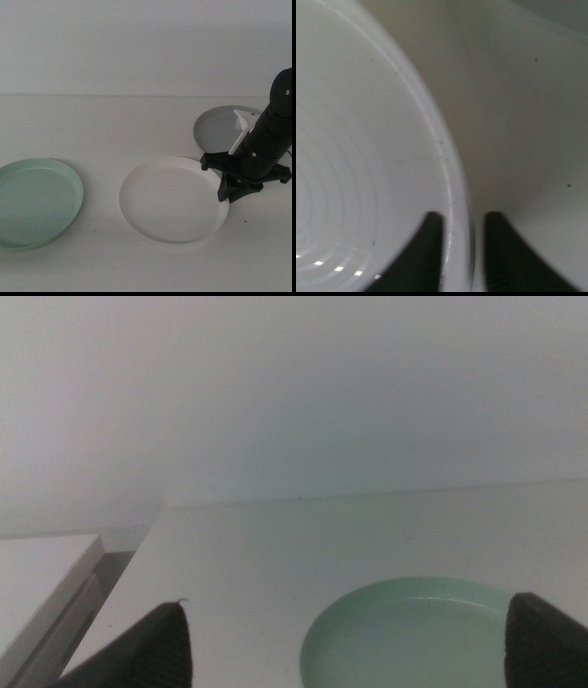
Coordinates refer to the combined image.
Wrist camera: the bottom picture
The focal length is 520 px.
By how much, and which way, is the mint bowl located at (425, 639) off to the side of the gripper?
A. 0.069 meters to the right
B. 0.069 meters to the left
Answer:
A
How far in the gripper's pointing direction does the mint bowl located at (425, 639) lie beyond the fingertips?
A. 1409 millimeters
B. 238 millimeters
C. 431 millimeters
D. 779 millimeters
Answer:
B
